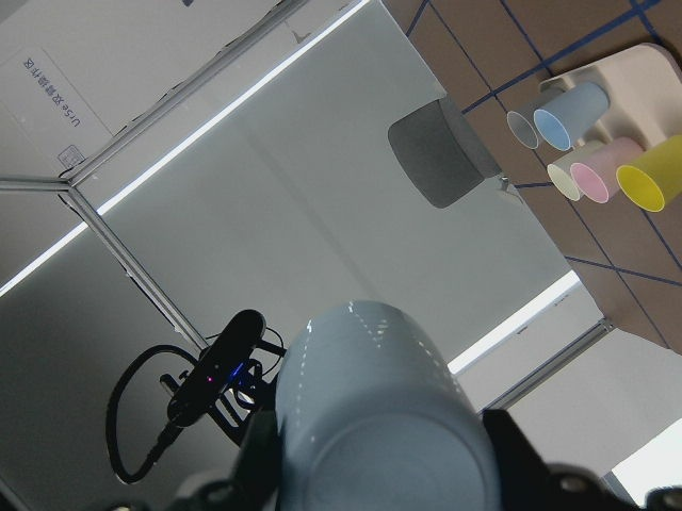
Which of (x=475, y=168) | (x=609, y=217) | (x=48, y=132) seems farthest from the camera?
(x=48, y=132)

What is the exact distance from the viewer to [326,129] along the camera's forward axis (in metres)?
2.29

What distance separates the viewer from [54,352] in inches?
97.72

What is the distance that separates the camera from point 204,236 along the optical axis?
2358 mm

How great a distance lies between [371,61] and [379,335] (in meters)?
2.29

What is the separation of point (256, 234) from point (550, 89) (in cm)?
172.8

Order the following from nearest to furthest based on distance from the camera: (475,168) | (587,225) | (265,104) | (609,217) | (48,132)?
(609,217) → (587,225) → (475,168) → (265,104) → (48,132)

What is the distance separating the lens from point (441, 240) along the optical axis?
7.789 ft

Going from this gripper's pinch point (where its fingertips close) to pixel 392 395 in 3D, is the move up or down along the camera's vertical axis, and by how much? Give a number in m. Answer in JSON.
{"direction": "up", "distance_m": 0.022}

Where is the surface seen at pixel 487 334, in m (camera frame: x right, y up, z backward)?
(0.722, -0.387, -2.469)

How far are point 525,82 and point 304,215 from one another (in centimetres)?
154.9

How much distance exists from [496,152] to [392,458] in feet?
4.03

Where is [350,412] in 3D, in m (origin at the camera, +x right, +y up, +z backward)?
(0.002, -0.040, -0.128)

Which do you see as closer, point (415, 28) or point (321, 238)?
point (415, 28)

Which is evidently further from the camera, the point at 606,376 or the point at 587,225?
the point at 606,376

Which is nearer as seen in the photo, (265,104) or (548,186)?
(548,186)

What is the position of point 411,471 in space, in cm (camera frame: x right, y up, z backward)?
(1.7, -5.4, -12.4)

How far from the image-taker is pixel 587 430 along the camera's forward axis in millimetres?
2525

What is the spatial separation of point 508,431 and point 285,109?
228.0cm

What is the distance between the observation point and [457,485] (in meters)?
0.12

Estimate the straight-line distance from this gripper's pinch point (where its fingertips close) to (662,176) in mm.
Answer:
621

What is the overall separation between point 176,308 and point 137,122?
0.49 m

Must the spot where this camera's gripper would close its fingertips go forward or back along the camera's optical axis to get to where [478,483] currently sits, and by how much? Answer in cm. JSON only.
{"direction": "back", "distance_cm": 3.7}

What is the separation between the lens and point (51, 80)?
2.39 m

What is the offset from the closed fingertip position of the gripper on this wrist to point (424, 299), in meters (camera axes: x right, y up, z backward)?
(0.390, -0.150, -2.271)

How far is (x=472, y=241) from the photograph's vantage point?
237.5 centimetres

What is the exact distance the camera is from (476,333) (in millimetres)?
2470
